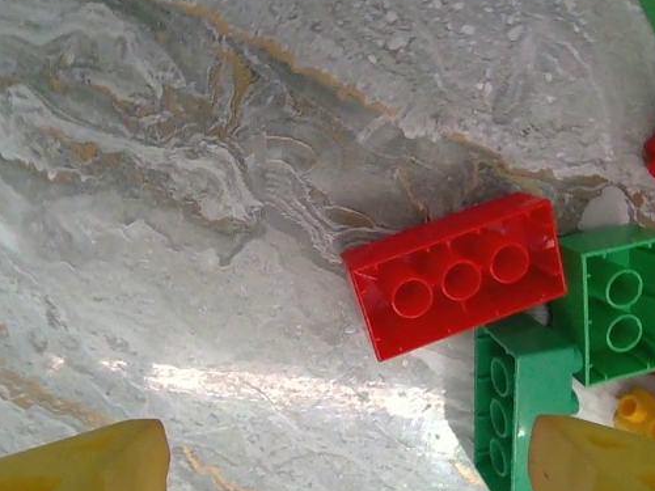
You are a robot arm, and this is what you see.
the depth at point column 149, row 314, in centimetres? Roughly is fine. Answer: 17 centimetres.
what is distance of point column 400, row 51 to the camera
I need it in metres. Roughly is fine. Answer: About 0.16 metres from the camera.
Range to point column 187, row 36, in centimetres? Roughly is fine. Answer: It's about 15 centimetres away.
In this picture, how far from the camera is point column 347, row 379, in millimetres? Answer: Around 181 millimetres.
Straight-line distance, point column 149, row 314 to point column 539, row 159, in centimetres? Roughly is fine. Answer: Just about 14 centimetres.
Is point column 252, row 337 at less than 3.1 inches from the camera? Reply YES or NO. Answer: NO
